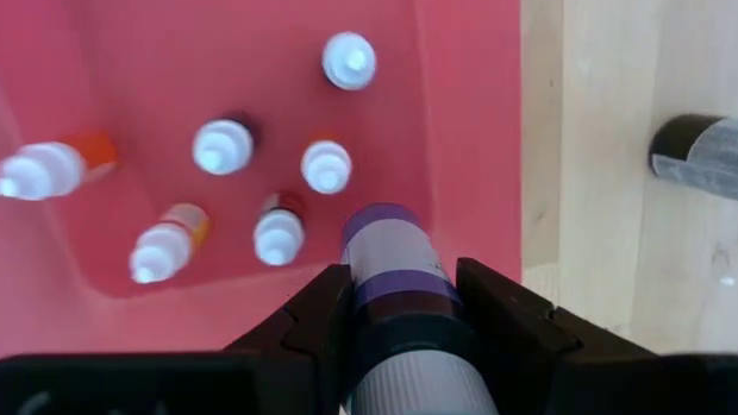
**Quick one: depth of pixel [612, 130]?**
Roughly 7 in.

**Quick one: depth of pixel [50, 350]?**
Roughly 7 in.

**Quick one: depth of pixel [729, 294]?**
Roughly 9 in.

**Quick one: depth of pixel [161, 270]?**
Roughly 5 in.

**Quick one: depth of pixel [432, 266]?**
Roughly 4 in.

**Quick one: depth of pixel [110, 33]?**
Roughly 6 in.

